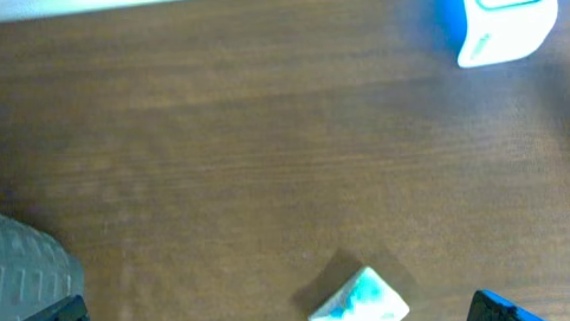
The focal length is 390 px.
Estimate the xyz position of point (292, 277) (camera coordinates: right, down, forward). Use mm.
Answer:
(7, 116, 375)

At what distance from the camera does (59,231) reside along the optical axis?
40.4 centimetres

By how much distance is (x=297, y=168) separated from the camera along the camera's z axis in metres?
0.412

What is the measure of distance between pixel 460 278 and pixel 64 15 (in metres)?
0.561

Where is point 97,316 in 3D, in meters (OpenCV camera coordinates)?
(-0.187, 0.156, 0.372)

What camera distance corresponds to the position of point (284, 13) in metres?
0.480

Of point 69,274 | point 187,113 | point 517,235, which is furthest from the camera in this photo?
point 187,113

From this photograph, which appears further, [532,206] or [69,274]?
[532,206]

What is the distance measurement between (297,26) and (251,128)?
0.143 meters

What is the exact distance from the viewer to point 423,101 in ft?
1.411

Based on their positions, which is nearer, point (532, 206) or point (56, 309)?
point (56, 309)

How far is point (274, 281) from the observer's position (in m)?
0.374

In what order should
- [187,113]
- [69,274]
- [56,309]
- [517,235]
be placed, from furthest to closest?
[187,113] > [517,235] > [69,274] > [56,309]

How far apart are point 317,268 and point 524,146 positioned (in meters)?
0.254

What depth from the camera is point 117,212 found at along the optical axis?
1.337ft

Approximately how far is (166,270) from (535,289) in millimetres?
360

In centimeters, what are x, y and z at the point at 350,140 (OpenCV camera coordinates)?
(7.1, -2.1, 42.0)

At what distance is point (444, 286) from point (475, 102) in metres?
0.203

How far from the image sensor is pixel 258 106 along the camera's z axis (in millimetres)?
440

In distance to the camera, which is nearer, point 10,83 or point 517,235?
point 517,235

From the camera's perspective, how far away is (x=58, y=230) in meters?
0.405

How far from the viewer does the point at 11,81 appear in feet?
1.548

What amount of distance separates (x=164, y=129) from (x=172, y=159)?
0.123 feet
